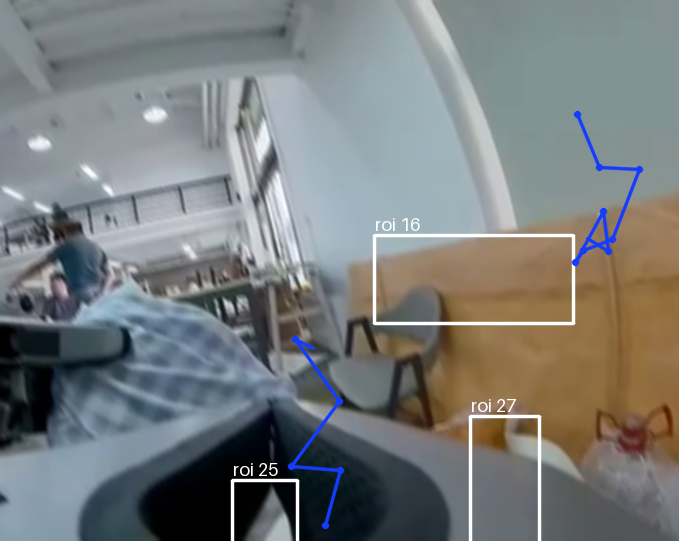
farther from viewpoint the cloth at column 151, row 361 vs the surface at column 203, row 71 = the surface at column 203, row 71
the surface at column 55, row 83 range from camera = 130 cm
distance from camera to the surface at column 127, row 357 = 18 cm
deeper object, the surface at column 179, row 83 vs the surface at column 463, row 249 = the surface at column 179, row 83
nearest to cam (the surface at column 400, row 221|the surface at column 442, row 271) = the surface at column 442, row 271
